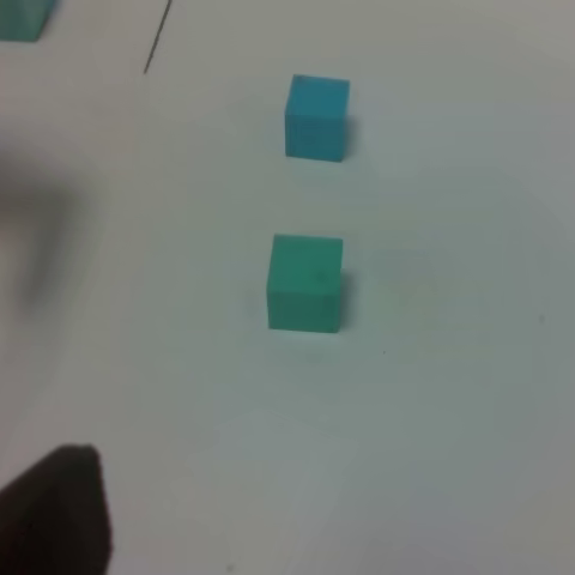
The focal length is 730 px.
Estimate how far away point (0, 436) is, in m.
0.370
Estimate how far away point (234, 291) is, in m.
0.436
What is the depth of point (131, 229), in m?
0.460
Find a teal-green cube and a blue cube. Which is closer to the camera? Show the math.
Teal-green cube: pixel (304, 292), depth ≈ 39.5 cm
Blue cube: pixel (318, 102), depth ≈ 48.9 cm
Comparison: 39.5 < 48.9
Closer: teal-green cube
